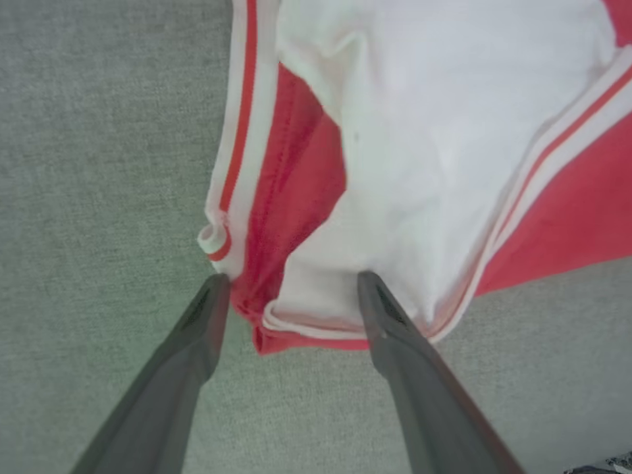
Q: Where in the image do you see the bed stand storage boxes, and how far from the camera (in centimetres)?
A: I can't find the bed stand storage boxes in this picture.
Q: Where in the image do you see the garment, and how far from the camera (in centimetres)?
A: <590, 197>, 12.0 centimeters
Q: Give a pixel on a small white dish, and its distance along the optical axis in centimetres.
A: I can't see the small white dish here.
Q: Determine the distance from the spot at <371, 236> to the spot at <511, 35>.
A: About 7.6 centimeters
